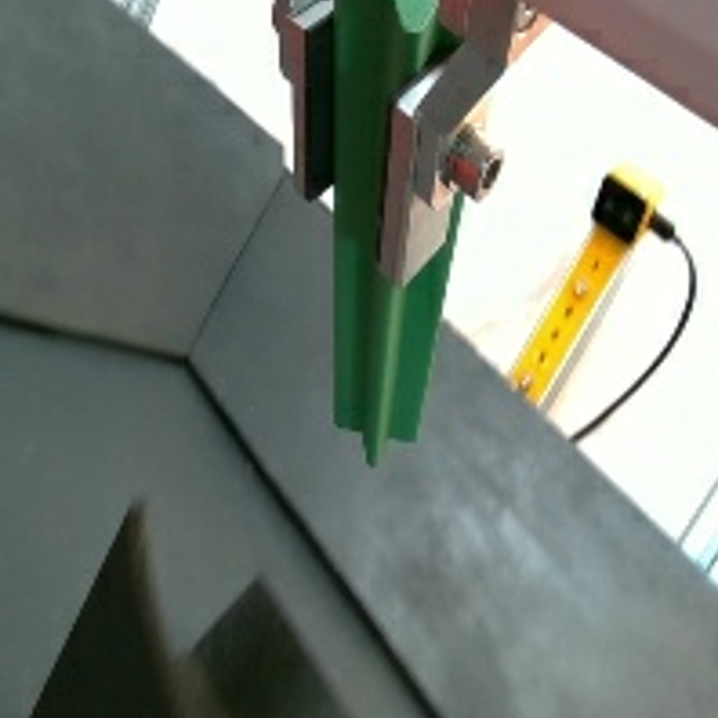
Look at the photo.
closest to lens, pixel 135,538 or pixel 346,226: pixel 346,226
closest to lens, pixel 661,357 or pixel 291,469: pixel 291,469
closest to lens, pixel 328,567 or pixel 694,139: pixel 328,567
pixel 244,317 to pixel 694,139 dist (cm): 43.8
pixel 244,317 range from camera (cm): 50.4
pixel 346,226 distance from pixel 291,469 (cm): 30.0
